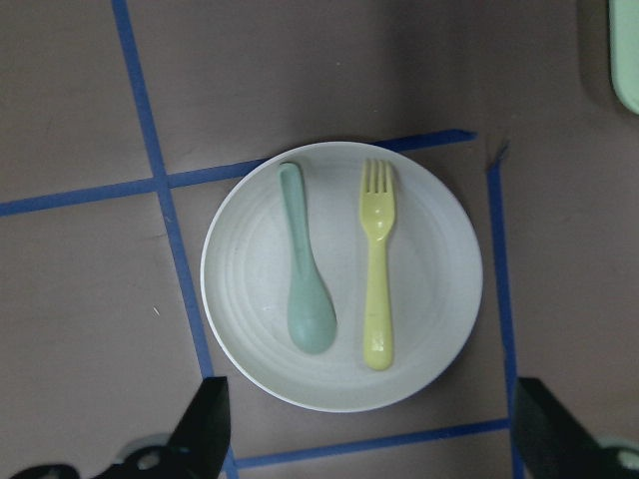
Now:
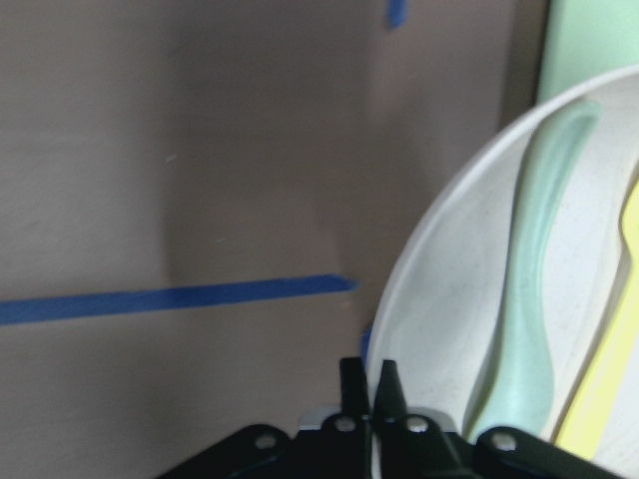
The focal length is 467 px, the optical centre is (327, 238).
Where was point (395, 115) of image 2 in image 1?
out of view
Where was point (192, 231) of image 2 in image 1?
[372, 89]
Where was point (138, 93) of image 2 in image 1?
out of view
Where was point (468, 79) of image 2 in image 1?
out of view
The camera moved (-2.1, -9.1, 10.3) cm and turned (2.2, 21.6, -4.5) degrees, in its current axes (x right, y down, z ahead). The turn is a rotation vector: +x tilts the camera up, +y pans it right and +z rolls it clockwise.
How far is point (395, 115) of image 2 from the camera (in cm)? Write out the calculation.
Same point in image 1: out of view, so can't triangulate
Depth by eye ≈ 24.4 cm
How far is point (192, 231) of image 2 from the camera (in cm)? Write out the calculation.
Same point in image 1: (372, 89)
Lens distortion: small
With the camera's turn undone = (372, 89) rotated by (-2.2, -21.6, 4.5) degrees = (204, 101)
Parallax in y = 101 - 231 = -130 px
Pixels from centre = 101 - 238 = -137 px
Depth = (focal length * move down - pixels from centre * move ahead) / parallax = (467 * (-9.1) - (-137) * 10.3) / (-130) = (-4249.7 - (-1411.1)) / (-130) = -2838.6 / (-130) = 21.8 cm
